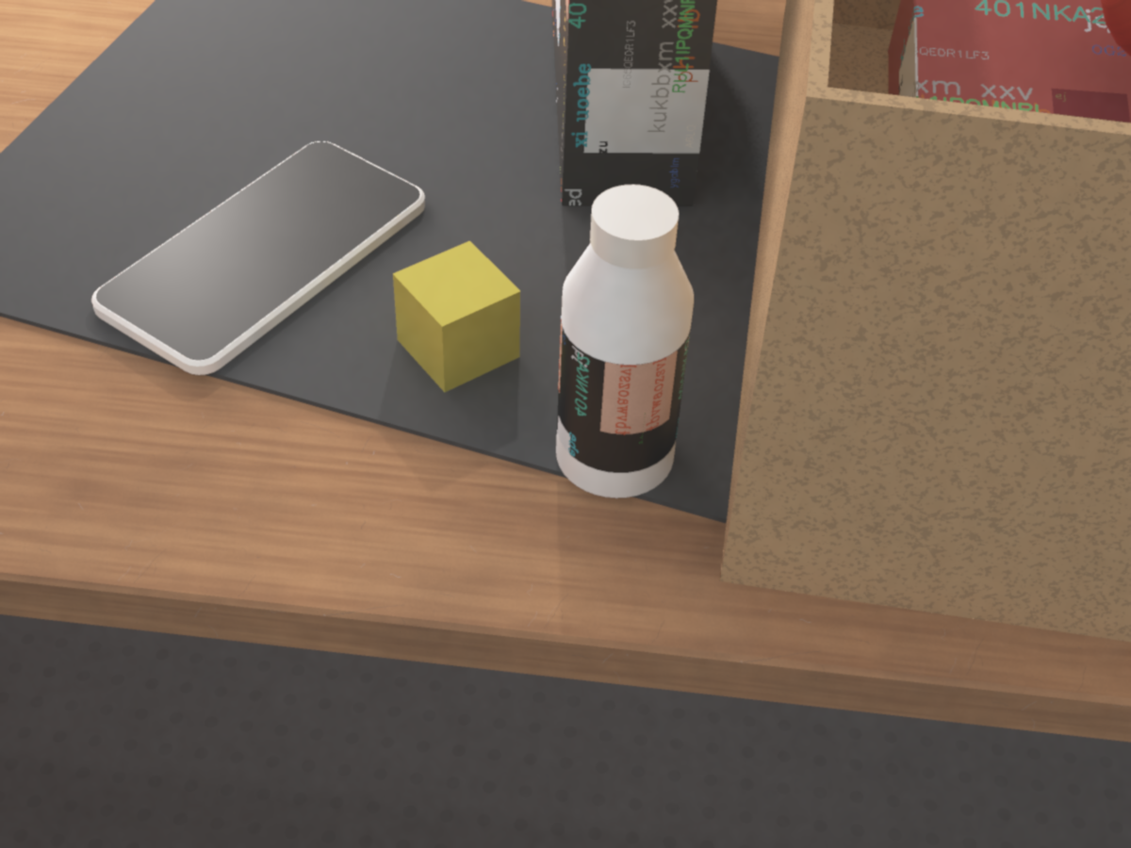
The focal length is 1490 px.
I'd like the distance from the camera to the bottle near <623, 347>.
Close to 53.1cm.
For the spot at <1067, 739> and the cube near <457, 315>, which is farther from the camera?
I'd go with the spot at <1067, 739>.
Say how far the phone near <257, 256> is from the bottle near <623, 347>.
~21.6cm
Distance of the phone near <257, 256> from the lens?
67.1cm or so.
